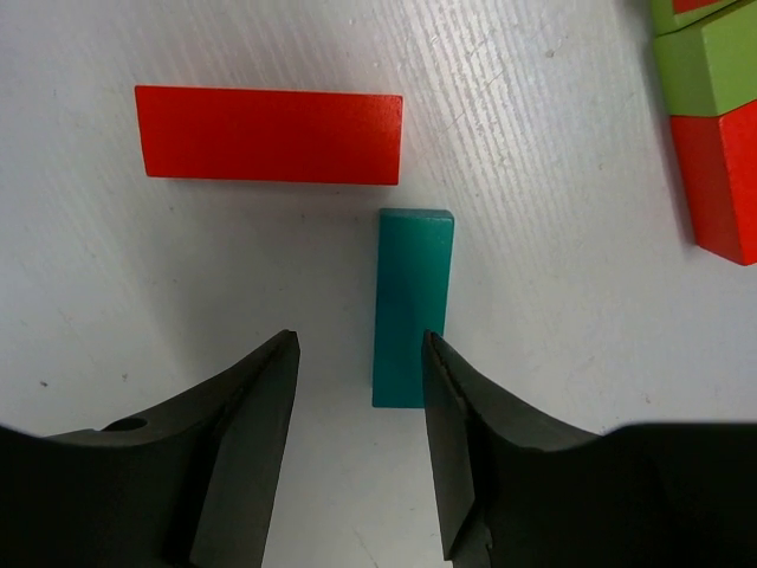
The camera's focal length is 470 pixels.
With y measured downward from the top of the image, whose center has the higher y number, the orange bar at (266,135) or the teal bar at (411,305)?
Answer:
The teal bar.
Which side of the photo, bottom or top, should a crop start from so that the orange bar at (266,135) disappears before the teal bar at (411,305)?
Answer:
Top.
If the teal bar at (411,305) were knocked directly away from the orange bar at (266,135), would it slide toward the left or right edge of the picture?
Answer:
Right.
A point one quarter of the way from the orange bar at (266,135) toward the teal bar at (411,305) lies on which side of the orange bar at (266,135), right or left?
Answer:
Right.
